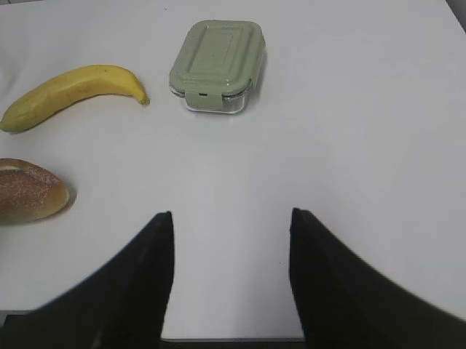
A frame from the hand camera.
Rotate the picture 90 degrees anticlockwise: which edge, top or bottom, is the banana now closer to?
bottom
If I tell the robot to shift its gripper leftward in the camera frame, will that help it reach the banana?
yes
